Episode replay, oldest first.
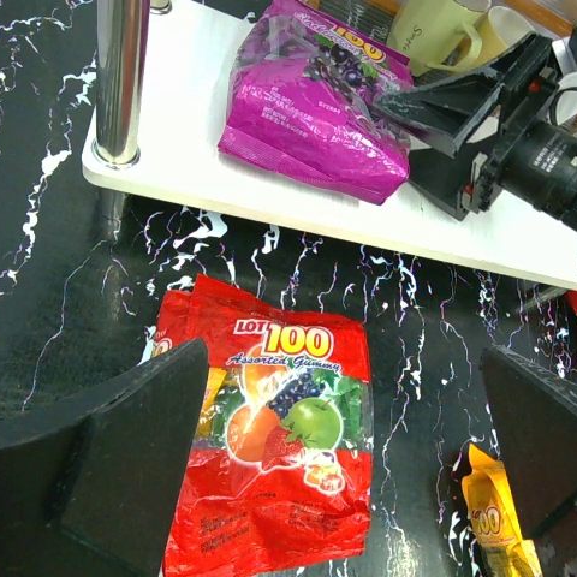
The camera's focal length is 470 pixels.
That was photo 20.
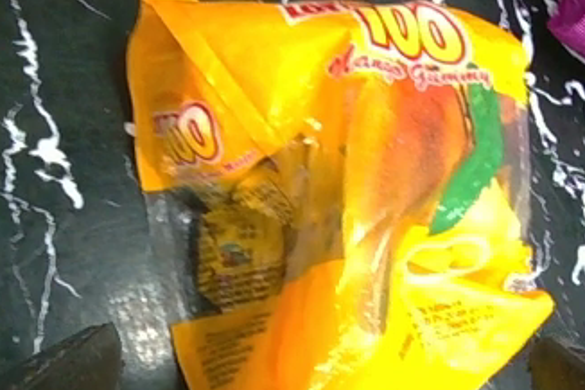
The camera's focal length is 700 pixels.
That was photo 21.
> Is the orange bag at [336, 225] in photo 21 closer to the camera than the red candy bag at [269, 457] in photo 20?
yes
